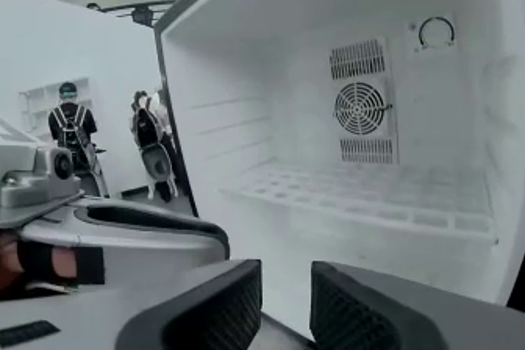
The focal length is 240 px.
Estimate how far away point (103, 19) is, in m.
2.837
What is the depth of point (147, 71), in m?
3.252
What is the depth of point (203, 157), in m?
0.348
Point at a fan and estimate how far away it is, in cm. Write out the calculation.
Pixel: (360, 110)
Endpoints: (341, 89), (377, 126)
Span in the image = √((377 - 341)² + (126 - 89)²) = 52 px
True span ≈ 7.9 cm
Distance from the camera = focal length · true span / span in the image = 240 · 7.9 / 52 = 36.5 cm
